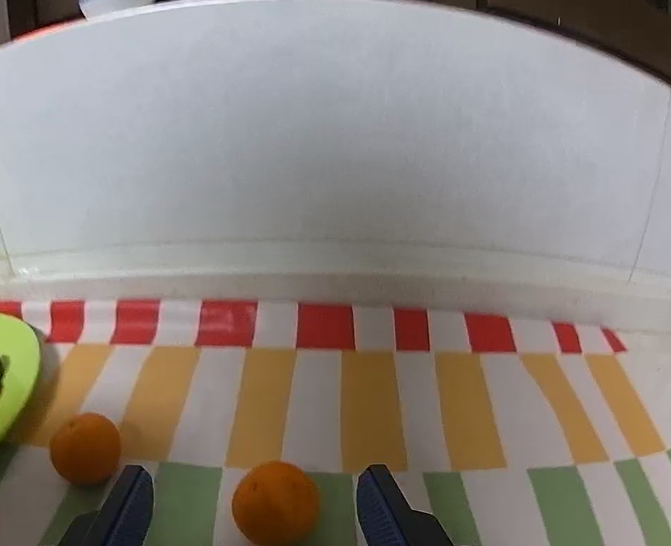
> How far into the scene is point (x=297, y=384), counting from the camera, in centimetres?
27.5
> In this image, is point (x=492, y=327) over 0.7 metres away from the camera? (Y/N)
N
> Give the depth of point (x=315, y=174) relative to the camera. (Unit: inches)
12.1
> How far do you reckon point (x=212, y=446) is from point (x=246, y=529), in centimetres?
6.9
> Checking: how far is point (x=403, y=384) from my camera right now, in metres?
0.283
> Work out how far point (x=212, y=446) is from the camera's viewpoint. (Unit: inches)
8.8
